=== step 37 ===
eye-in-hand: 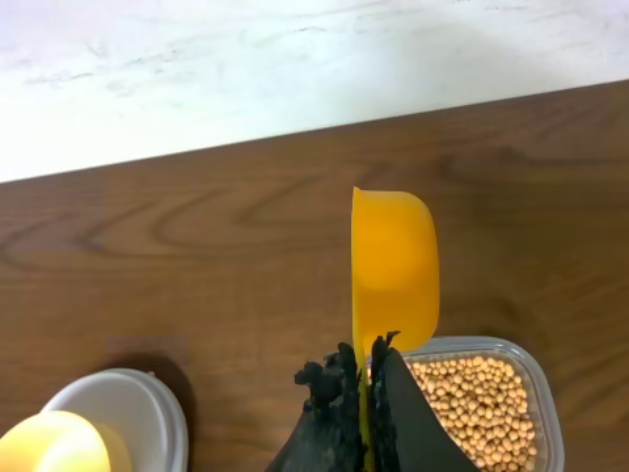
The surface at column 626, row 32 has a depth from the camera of 16.1 inches.
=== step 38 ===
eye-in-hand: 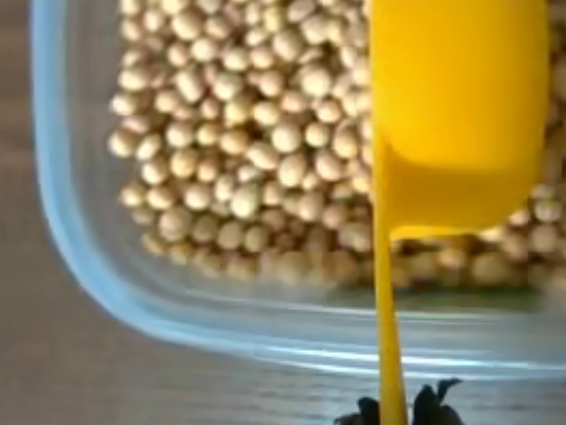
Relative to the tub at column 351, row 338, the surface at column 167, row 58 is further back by 1.2 inches.
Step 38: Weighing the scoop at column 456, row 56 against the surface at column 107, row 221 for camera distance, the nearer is the scoop at column 456, row 56.
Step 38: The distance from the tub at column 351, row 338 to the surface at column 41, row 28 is 3.8 inches.
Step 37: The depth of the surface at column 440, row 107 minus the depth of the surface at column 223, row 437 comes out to 3.8 inches.
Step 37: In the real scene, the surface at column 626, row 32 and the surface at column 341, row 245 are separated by 14.6 inches, point to point.
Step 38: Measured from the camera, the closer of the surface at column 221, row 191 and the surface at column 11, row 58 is the surface at column 221, row 191.
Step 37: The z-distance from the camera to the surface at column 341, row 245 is 17.9 inches.
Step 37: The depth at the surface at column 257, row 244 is 18.7 inches.
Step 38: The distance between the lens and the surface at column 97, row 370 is 10.1 inches.
